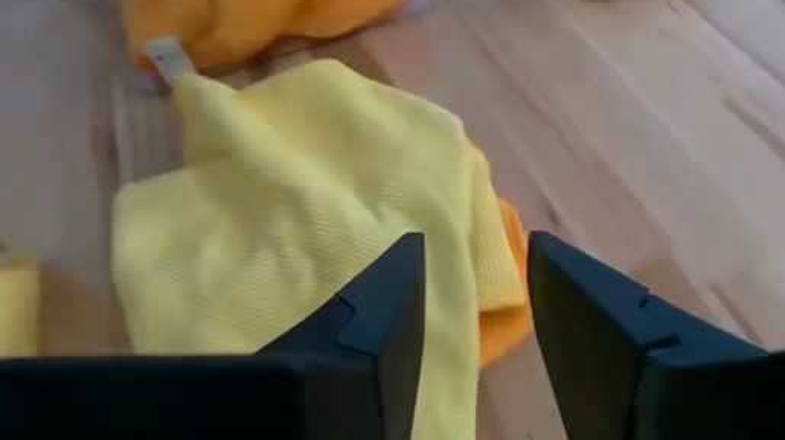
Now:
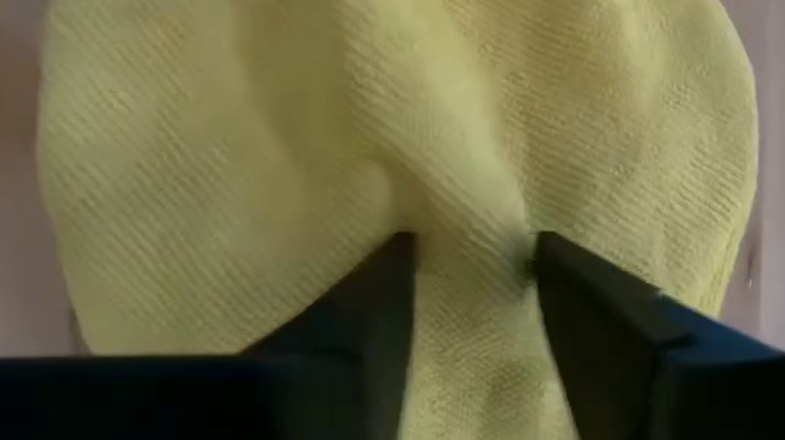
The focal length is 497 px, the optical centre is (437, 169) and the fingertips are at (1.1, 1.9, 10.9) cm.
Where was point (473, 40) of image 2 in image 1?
[318, 158]
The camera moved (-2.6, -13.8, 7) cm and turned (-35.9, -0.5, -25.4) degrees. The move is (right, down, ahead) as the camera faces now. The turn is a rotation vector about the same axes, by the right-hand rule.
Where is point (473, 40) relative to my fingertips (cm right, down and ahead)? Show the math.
Same point in image 1: (318, 158)
Lens distortion: small
Without the rotation = (318, 158) rotated by (35.9, 0.5, 25.4) degrees = (393, -268)
Shift in y = -268 - 40 = -308 px
Pixels from centre = -268 - 169 = -437 px
Depth = (focal length · move down - pixels from centre · move ahead) / shift = (497 · (-13.8) - (-437) · 7) / (-308) = (-6858.6 - (-3059)) / (-308) = -3799.6 / (-308) = 12.3 cm
Right of the camera = (x - centre x) · depth / focal length = (473 - 437) · 12.3 / 497 = 0.9 cm
Down from the camera = (y - centre y) · depth / focal length = (40 - 169) · 12.3 / 497 = -3.2 cm
From the fingertips = (right, down, depth) - fingertips = (0.9, -3.2, 12.3) - (1.1, 1.9, 10.9) = (-0.2, -5.1, 1.4) cm
Between the fingers? no
